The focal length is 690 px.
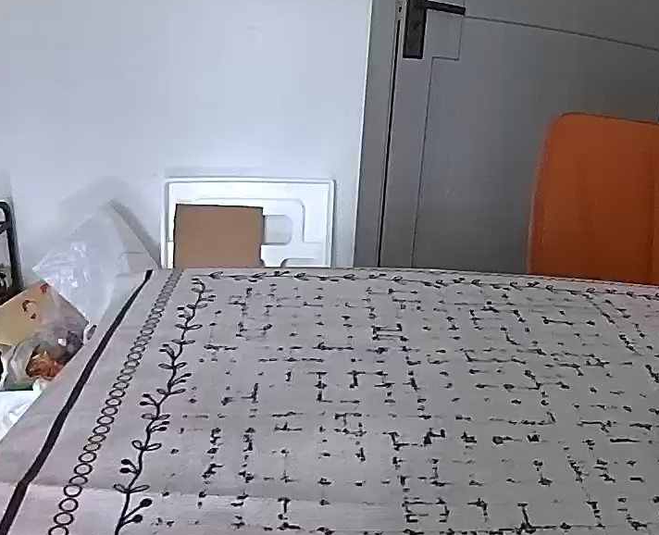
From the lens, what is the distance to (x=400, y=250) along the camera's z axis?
1942 millimetres

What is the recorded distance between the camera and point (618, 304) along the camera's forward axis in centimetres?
63.9

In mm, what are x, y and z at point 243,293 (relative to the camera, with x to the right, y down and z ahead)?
(-77, 23, 621)

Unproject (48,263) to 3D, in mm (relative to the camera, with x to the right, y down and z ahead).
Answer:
(-721, -31, 1672)

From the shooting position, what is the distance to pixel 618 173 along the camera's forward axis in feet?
3.05

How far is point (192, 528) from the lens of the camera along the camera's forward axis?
329 mm

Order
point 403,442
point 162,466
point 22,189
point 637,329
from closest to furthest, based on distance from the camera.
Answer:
point 162,466, point 403,442, point 637,329, point 22,189

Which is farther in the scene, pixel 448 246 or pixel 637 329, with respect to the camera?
pixel 448 246

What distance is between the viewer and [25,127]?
1800mm

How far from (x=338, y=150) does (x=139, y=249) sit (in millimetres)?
587

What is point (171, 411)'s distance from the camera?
430mm

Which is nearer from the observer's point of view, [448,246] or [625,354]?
[625,354]

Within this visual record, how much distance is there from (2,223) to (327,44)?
40.25 inches

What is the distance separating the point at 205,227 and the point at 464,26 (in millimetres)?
871

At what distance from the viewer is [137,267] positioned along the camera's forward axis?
1.71 metres

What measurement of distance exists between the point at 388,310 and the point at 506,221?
1.41 metres

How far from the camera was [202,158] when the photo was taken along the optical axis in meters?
1.85

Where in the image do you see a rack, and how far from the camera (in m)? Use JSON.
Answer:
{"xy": [11, 245], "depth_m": 1.882}
